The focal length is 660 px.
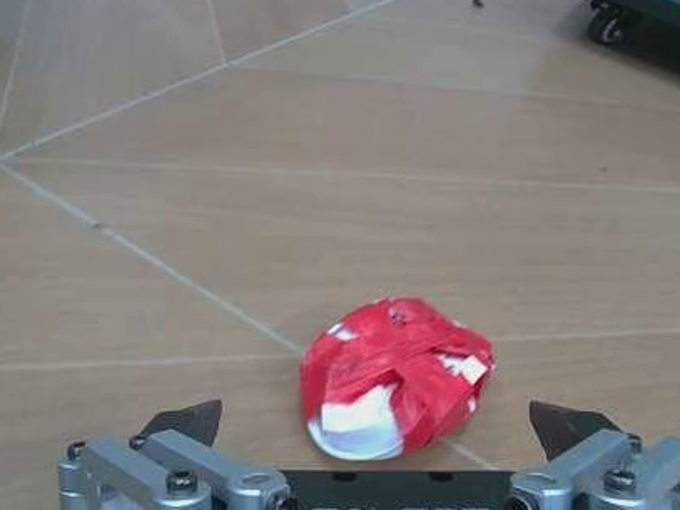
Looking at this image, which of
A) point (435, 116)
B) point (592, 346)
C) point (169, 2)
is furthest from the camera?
point (169, 2)

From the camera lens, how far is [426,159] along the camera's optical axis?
45.3 centimetres

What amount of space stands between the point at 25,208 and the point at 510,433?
25.7 cm

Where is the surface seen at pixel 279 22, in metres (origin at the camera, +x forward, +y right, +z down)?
(0.582, -0.053, -0.206)

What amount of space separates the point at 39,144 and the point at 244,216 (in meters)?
0.125

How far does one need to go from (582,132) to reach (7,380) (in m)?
0.469

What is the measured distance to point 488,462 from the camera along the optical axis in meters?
0.272

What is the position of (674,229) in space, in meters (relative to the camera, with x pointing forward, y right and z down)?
(0.456, 0.235, -0.017)

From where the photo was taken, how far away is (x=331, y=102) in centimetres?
48.5

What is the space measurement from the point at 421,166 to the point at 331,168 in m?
0.067

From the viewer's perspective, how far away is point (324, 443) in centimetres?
25.0

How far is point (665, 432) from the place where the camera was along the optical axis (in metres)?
0.307

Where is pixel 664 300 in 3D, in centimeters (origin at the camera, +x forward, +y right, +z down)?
(38.9, 19.5, 2.7)

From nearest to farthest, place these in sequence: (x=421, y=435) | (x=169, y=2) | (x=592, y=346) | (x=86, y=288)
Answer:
(x=421, y=435)
(x=86, y=288)
(x=592, y=346)
(x=169, y=2)

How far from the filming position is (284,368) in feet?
0.937

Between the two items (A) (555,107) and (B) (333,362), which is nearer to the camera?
(B) (333,362)

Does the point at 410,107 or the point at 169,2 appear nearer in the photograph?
the point at 410,107

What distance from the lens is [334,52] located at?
0.557m

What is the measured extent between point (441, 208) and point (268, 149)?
11.6 cm

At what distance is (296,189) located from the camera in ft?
1.279

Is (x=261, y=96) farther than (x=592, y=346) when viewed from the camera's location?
Yes

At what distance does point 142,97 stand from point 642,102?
1.547ft

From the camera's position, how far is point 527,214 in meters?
0.428
